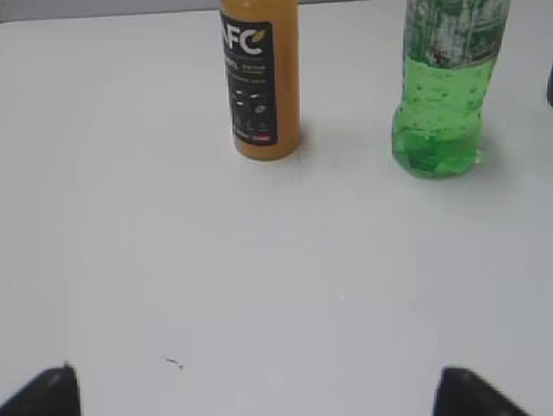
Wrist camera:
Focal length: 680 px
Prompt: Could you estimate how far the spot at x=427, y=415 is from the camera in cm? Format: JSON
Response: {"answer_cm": 36.5}

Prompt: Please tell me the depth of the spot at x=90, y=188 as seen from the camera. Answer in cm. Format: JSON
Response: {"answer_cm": 50.6}

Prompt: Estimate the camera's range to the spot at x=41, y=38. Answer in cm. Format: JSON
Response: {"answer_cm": 66.2}

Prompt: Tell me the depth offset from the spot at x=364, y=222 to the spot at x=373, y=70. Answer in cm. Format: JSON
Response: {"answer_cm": 13.4}

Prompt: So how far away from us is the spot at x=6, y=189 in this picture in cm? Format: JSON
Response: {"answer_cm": 50.7}

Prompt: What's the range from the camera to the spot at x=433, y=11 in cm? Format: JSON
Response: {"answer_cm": 41.3}

